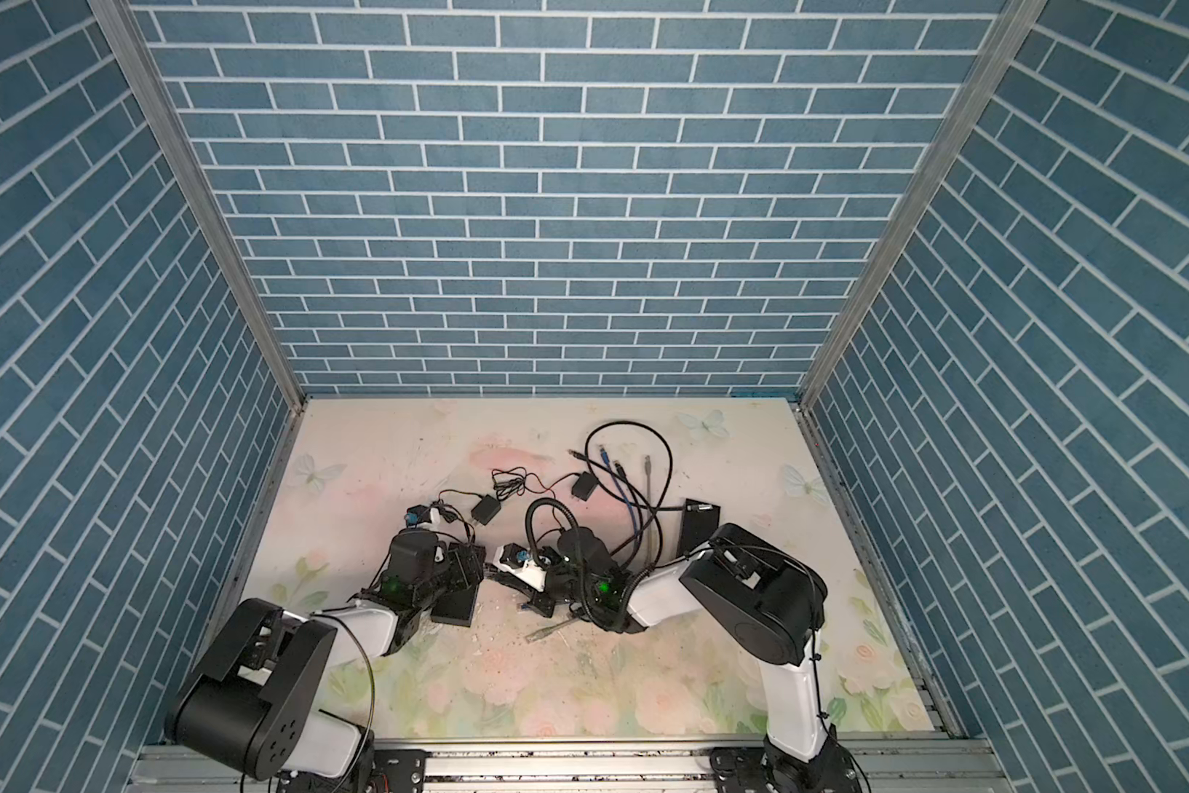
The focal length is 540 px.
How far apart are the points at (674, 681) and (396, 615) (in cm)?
46.2
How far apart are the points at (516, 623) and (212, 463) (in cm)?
61.2
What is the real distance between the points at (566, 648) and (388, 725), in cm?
29.4
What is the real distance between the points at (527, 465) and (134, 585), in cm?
68.1
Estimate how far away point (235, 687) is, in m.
0.454
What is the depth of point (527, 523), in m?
0.760
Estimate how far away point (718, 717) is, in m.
0.813
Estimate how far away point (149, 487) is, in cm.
79.1
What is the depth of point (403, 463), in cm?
112.3
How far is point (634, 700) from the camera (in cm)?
82.3
